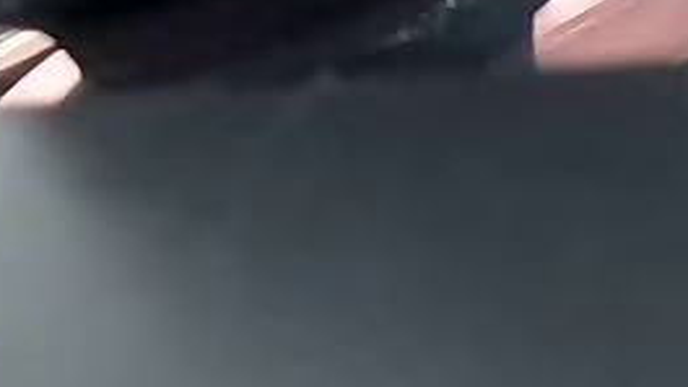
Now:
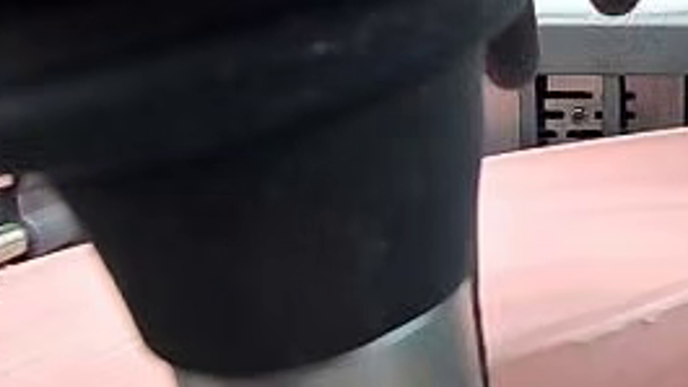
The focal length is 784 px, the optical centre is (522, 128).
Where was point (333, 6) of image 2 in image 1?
on the gripper
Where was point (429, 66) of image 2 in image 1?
on the gripper
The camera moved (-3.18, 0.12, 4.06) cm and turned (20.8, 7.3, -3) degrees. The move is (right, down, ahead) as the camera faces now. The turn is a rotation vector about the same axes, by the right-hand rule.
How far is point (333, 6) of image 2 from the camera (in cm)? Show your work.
In image 1: it moves with the camera, so can't triangulate
Depth by eye ≈ 4.6 cm
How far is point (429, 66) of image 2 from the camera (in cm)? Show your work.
In image 1: it moves with the camera, so can't triangulate
Depth by eye ≈ 5.0 cm
